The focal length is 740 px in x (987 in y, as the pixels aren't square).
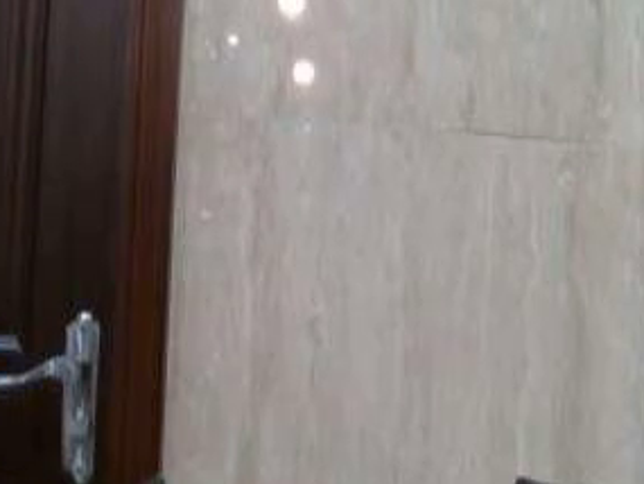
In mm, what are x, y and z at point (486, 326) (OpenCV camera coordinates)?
(164, 63, 731)

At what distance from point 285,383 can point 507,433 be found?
22.0 cm

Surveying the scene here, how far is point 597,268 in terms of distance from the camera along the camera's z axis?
734mm

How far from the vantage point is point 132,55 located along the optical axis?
0.733 metres

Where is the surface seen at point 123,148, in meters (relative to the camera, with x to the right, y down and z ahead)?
(-0.199, -0.070, 0.733)

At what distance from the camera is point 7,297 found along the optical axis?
798mm

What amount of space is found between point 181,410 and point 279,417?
9.6 centimetres

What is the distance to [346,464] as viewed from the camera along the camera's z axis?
722mm

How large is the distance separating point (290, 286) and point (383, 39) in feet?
0.684

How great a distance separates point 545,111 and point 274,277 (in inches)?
11.77

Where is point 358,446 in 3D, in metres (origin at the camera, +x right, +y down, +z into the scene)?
(0.036, 0.152, 0.724)

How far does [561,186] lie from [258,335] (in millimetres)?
322

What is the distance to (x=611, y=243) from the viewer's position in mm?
736

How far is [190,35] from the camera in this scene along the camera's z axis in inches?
29.24

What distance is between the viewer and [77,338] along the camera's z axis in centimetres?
79.8

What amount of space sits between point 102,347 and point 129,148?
17.2 centimetres

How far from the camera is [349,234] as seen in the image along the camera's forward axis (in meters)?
0.735

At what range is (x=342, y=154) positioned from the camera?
2.424 ft
